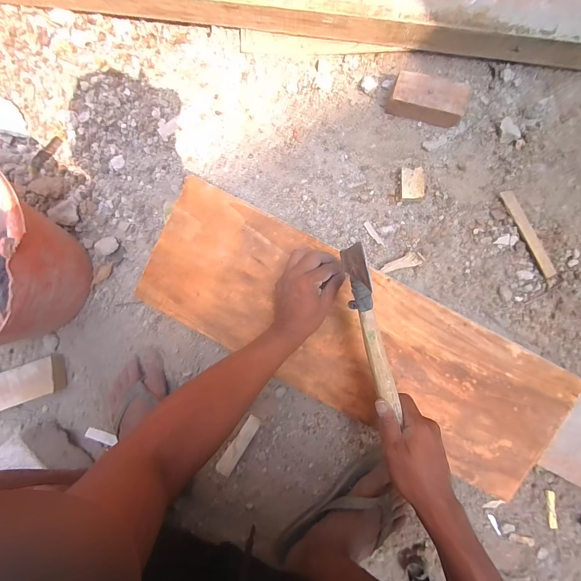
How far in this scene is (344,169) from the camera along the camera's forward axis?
0.524 meters

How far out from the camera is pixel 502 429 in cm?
45.5

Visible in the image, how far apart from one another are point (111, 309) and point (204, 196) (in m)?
0.262

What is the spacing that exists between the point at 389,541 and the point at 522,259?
0.530 metres

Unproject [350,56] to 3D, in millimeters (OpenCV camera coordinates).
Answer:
(113, -438, 545)

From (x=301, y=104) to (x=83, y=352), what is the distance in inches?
23.35

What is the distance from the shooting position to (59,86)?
54.2 centimetres

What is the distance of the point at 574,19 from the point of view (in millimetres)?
468

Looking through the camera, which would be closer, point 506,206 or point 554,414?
point 554,414

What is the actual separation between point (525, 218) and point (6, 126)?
94.4 centimetres

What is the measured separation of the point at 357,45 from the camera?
1.750 feet

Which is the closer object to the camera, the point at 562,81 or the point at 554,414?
the point at 554,414

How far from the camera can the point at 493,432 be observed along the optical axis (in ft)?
1.494

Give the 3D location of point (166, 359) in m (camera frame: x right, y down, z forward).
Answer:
(-0.212, 0.117, 0.499)

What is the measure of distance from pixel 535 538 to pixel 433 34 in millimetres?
847

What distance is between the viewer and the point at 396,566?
488 mm

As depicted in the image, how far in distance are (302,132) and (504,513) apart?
0.745 meters

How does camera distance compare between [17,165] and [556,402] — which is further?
[17,165]

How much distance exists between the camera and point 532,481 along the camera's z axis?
1.581ft

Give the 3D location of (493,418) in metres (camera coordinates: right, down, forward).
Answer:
(0.316, 0.199, 0.454)

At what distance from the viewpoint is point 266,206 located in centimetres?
51.5
